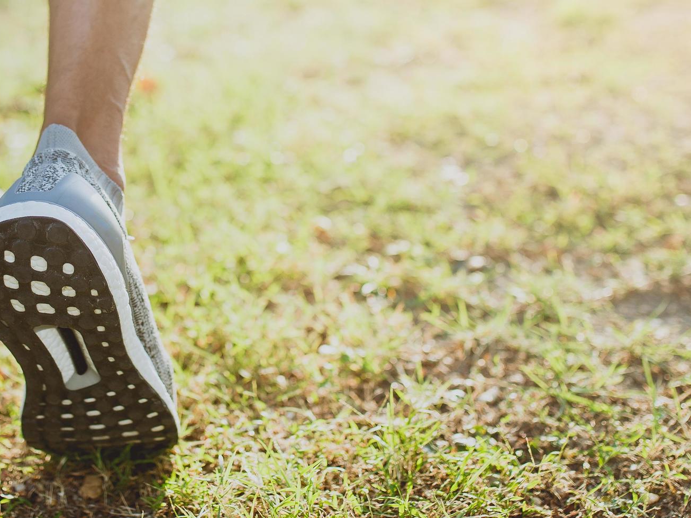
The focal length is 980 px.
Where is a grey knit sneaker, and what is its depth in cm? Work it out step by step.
Location: (71, 305)
Endpoints: (44, 133), (112, 445)
Size in the image = sqrt((112 - 44)^2 + (445 - 133)^2) = 319 px
Physical size: about 19.4 cm
Depth = focal length * physical size / size in the image = 980 * 19.4 / 319 = 59.6 cm
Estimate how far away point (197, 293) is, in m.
0.92
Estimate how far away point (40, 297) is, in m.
0.57
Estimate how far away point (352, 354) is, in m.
0.81
